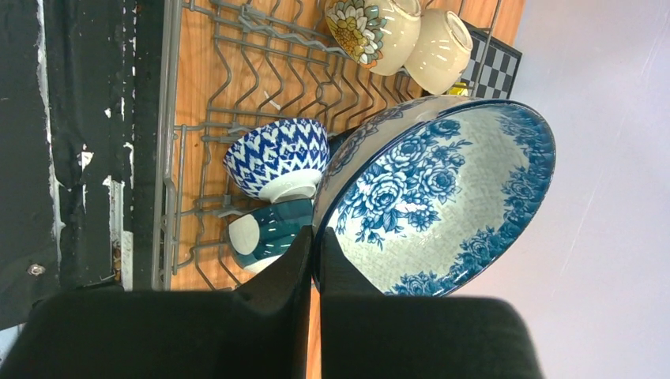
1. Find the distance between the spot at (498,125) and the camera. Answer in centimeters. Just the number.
14.8
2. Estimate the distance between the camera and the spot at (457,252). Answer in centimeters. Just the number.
19.3
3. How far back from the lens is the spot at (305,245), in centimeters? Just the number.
11.5
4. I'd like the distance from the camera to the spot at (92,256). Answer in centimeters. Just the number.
32.1
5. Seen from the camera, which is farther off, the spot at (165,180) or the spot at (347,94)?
spot at (347,94)
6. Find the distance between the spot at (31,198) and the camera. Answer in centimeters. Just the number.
27.5
